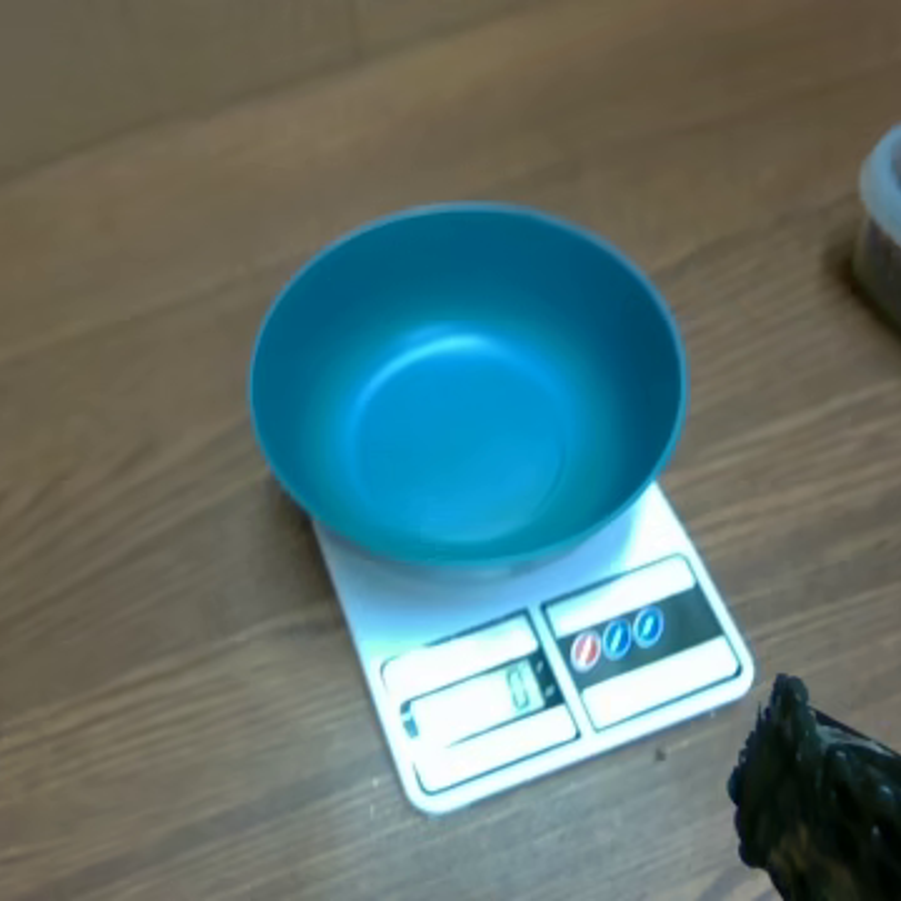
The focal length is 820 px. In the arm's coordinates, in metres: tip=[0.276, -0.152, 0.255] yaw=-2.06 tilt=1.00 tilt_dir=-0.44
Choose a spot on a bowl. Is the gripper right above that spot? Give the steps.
Bowl: pixel (466, 376)
Spot straight below the gripper: (416, 882)
Error right in the image: about 0.030 m
Error up in the image: about 0.212 m
Image right, in the arm's axes = (cos(yaw), sin(yaw)) = (cos(-2.06), sin(-2.06)) = (-0.470, -0.883)
Image up, in the arm's axes = (-sin(yaw), cos(yaw)) = (0.883, -0.470)
Move = error right * image right + error up * image up = 0.030 * (-0.470, -0.883) + 0.212 * (0.883, -0.470) = (0.173, -0.126) m
Goal = tip + move = (0.276, -0.152) + (0.173, -0.126) = (0.449, -0.278) m
Length of the move = sqrt(0.173^2 + (-0.126)^2) = 0.214 m
Lined up (within 0.02 m)? 0.214 >= 0.02, so no
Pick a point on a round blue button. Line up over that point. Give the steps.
Round blue button: pixel (651, 621)
Spot straight below the gripper: (416, 882)
Error right in the image: about 0.104 m
Error up in the image: about 0.097 m
Image right, in the arm's axes = (cos(yaw), sin(yaw)) = (cos(-2.06), sin(-2.06)) = (-0.470, -0.883)
Image up, in the arm's axes = (-sin(yaw), cos(yaw)) = (0.883, -0.470)
Move = error right * image right + error up * image up = 0.104 * (-0.470, -0.883) + 0.097 * (0.883, -0.470) = (0.037, -0.137) m
Goal = tip + move = (0.276, -0.152) + (0.037, -0.137) = (0.313, -0.289) m
Length of the move = sqrt(0.037^2 + (-0.137)^2) = 0.142 m
Already lined up (within 0.02 m)? 0.142 >= 0.02, so no
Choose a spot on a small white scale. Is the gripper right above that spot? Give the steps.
Small white scale: pixel (539, 661)
Spot straight below the gripper: (416, 882)
Error right in the image: about 0.054 m
Error up in the image: about 0.081 m
Image right, in the arm's axes = (cos(yaw), sin(yaw)) = (cos(-2.06), sin(-2.06)) = (-0.470, -0.883)
Image up, in the arm's axes = (-sin(yaw), cos(yaw)) = (0.883, -0.470)
Move = error right * image right + error up * image up = 0.054 * (-0.470, -0.883) + 0.081 * (0.883, -0.470) = (0.046, -0.086) m
Goal = tip + move = (0.276, -0.152) + (0.046, -0.086) = (0.322, -0.238) m
Length of the move = sqrt(0.046^2 + (-0.086)^2) = 0.098 m
Lined up (within 0.02 m)? 0.098 >= 0.02, so no
